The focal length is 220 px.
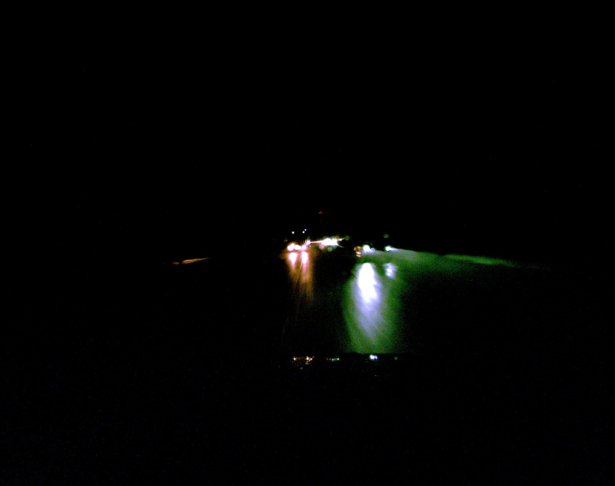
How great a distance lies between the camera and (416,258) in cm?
1650

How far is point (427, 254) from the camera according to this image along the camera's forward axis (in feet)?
49.8

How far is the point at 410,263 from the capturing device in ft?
50.8

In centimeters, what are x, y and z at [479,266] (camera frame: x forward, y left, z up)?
(1048, -837, -113)

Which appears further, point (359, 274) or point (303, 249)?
point (303, 249)

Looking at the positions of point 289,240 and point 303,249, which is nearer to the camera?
point 303,249

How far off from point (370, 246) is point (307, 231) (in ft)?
73.2

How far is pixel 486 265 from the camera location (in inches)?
396

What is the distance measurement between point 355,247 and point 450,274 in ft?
33.9

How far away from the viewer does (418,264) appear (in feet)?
47.7

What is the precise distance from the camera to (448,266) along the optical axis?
1265cm

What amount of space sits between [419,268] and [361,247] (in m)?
7.75

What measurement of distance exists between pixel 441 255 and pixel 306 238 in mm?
25828

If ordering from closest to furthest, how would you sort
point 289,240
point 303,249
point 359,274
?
1. point 359,274
2. point 303,249
3. point 289,240

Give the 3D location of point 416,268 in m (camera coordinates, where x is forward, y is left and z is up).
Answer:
(12.45, -6.27, -1.47)

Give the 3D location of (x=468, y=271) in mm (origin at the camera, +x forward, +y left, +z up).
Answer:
(10973, -8221, -1441)

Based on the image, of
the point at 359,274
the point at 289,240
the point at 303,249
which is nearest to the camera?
the point at 359,274

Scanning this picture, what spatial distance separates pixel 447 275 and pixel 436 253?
4.60m

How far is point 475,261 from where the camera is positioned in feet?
35.0

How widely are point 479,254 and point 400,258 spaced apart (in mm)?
8944

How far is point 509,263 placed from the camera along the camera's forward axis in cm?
897

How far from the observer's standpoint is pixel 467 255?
11338 millimetres
